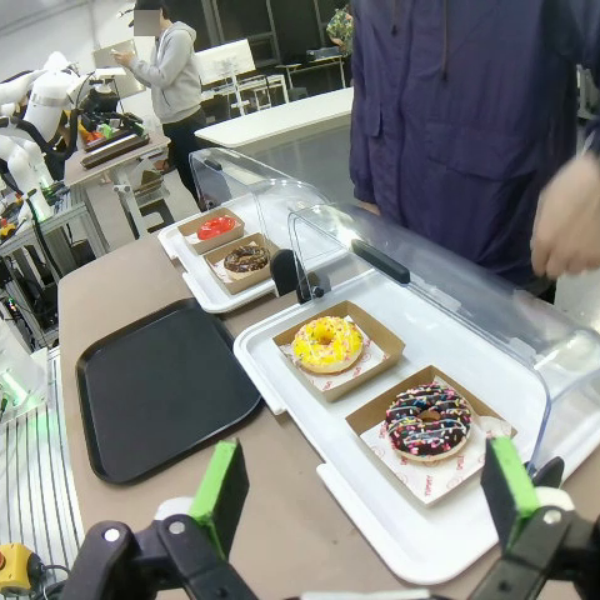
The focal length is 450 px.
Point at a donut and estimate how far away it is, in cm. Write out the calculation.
Position in the image: (428, 419)
Opposite edges: (389, 434), (470, 411)
Size in the image = sqrt((470 - 389)^2 + (434 - 411)^2) = 84 px
Real size ≈ 8.9 cm
Distance from the camera = focal length * real size / size in the image = 450 * 8.9 / 84 = 47.7 cm
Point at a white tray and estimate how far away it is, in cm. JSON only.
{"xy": [428, 544], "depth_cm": 38.3}
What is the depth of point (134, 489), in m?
0.479
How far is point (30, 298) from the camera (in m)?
2.165
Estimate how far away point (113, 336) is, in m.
0.734
